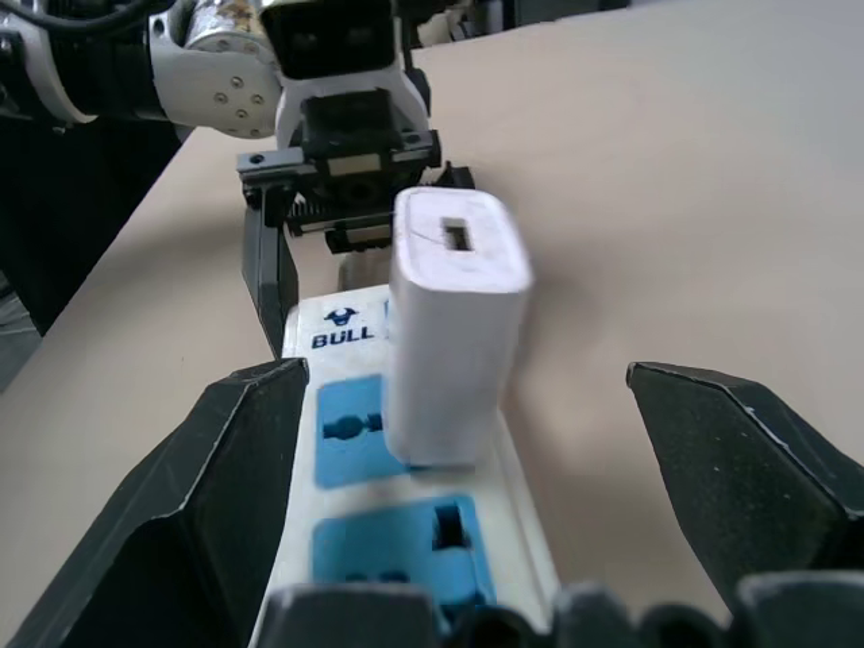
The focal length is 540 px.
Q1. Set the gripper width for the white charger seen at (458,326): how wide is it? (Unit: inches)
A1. Around 0.9 inches

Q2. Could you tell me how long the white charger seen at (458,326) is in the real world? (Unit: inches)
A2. Around 2.5 inches

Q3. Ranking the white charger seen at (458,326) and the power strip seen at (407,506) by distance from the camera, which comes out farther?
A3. The power strip

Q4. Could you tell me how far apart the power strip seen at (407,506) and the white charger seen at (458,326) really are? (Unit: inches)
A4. Around 1.8 inches

